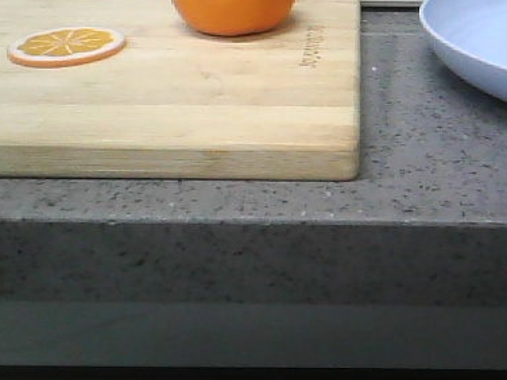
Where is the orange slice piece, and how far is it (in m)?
(50, 47), 0.358 m
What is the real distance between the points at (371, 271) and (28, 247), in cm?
13.0
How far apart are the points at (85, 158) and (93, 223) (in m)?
0.031
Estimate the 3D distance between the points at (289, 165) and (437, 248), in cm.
6.6
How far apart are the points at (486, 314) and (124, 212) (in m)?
0.155
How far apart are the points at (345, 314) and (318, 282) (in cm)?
3.9
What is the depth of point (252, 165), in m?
0.264
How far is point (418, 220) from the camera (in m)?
0.244
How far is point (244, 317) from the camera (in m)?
0.286
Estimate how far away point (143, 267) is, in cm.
25.2
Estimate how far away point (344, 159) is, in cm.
26.3
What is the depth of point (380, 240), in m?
0.247
